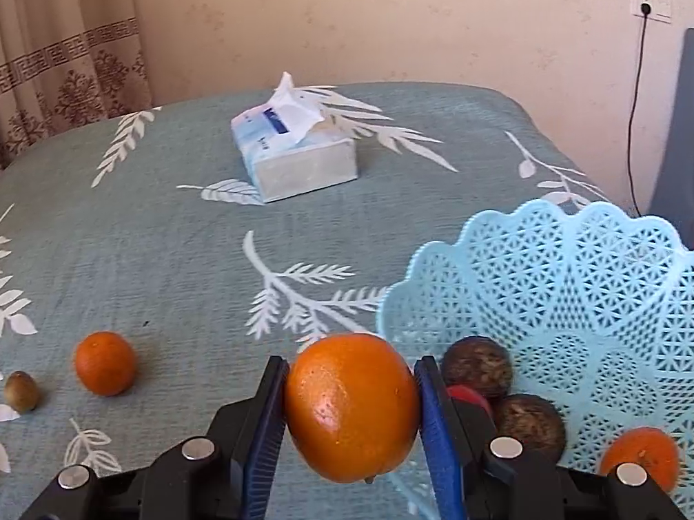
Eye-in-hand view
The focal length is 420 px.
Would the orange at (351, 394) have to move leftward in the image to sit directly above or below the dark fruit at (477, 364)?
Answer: No
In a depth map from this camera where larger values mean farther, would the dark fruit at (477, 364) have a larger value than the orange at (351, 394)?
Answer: Yes
